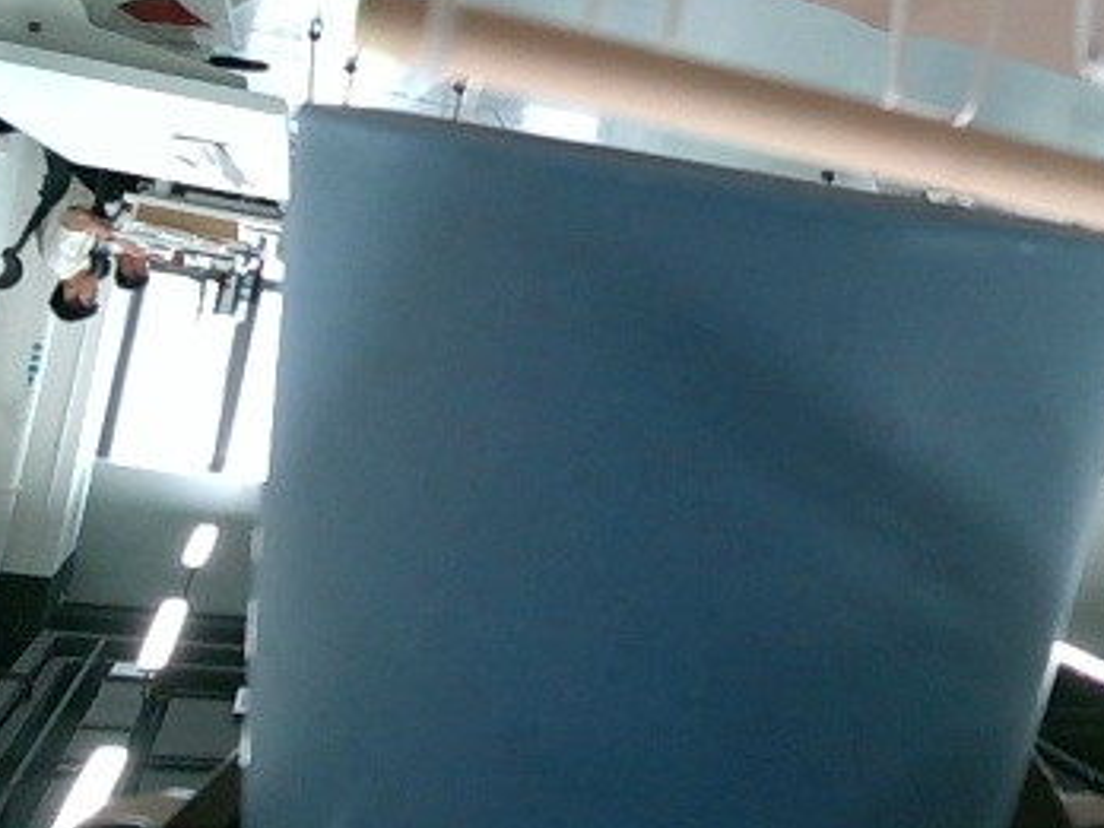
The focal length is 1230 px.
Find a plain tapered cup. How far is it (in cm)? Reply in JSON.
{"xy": [658, 569], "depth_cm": 8.8}
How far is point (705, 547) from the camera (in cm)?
8.8
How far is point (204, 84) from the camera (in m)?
1.61
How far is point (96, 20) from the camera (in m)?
1.66
